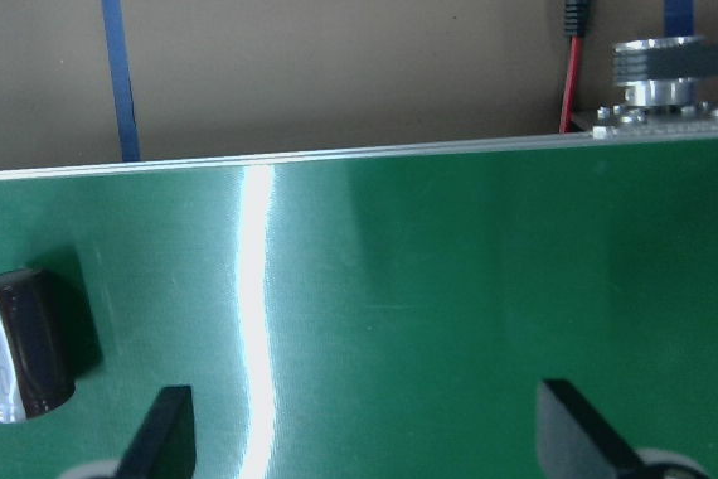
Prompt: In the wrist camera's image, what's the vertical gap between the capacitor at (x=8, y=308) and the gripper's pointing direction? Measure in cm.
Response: 0.5 cm up

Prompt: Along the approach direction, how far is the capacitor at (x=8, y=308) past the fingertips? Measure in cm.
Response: 6.2 cm

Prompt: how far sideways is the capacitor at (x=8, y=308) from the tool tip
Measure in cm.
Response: 13.0 cm left

